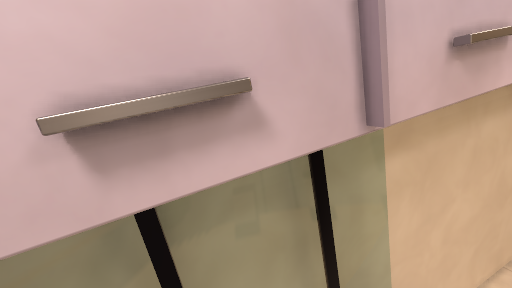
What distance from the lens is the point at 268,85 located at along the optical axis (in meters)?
0.541

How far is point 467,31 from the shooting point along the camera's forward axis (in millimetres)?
780

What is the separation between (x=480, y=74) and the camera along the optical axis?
2.790 ft

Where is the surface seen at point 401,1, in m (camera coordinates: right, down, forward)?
(0.415, -0.407, 0.649)

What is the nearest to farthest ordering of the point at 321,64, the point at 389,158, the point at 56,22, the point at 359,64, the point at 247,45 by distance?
the point at 56,22, the point at 247,45, the point at 321,64, the point at 359,64, the point at 389,158

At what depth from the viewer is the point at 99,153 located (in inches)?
17.16

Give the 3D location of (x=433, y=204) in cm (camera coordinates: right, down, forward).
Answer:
(118.8, 40.5, 152.4)

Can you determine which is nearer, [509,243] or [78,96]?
[78,96]

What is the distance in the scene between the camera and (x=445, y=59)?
0.763 meters

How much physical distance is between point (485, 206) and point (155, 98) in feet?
8.182

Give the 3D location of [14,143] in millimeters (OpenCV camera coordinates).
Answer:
(-410, -1, 387)

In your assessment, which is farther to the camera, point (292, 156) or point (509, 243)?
point (509, 243)

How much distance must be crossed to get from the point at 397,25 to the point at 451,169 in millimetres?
1361

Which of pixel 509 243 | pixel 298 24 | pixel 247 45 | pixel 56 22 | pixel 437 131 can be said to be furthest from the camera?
pixel 509 243

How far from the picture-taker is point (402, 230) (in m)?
1.445

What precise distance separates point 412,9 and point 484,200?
1.912 metres

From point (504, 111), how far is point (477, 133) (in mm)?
333

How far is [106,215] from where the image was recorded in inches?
18.06

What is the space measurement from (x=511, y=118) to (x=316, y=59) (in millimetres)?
2103

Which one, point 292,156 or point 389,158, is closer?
point 292,156

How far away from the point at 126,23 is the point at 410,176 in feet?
5.177

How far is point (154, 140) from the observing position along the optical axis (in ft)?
1.536

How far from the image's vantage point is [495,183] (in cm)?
179.2
